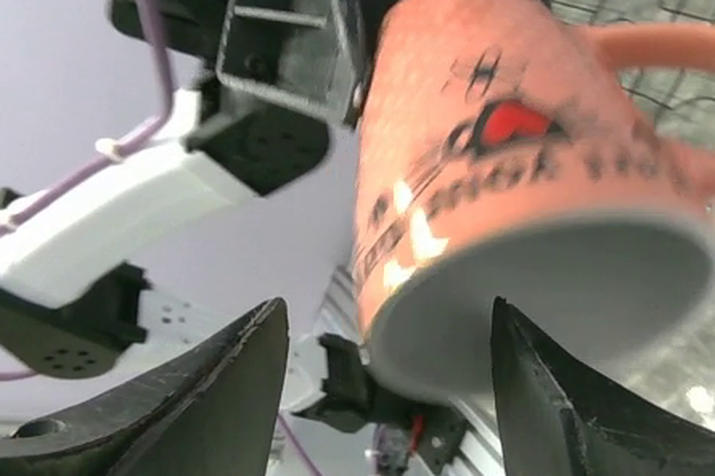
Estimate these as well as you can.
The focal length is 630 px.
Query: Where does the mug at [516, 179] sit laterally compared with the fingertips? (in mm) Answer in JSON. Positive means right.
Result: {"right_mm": 22}
